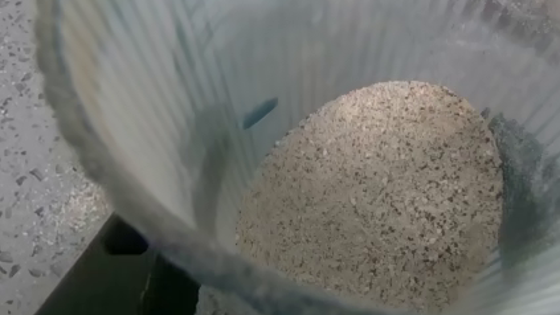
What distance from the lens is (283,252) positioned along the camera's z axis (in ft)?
0.459

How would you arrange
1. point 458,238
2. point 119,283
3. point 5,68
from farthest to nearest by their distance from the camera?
point 5,68, point 458,238, point 119,283

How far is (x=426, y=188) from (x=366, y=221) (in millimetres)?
24

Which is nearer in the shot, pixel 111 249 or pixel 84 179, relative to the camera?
pixel 111 249

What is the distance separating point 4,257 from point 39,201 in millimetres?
20

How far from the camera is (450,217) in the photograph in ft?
0.452

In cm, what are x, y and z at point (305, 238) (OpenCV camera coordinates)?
(0.9, 2.7, 14.1)

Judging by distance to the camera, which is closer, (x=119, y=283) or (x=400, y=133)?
(x=119, y=283)

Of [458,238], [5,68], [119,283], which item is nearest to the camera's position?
[119,283]

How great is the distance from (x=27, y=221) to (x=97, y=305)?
0.096m

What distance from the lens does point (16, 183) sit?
15.7cm

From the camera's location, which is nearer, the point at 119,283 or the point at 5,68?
the point at 119,283

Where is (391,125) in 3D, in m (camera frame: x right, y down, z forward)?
(0.040, -0.012, 0.151)

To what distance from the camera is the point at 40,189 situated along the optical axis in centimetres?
15.6

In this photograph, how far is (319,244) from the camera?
0.458 feet

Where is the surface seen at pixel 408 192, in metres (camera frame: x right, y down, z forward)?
(0.044, 0.012, 0.142)

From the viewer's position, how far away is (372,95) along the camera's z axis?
0.511 ft

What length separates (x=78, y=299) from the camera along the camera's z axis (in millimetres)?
75

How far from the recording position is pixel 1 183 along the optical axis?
0.157 metres

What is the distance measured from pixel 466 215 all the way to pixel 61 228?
13.6cm

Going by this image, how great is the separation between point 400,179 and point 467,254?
0.032 meters

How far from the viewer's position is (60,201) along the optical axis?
6.06 inches
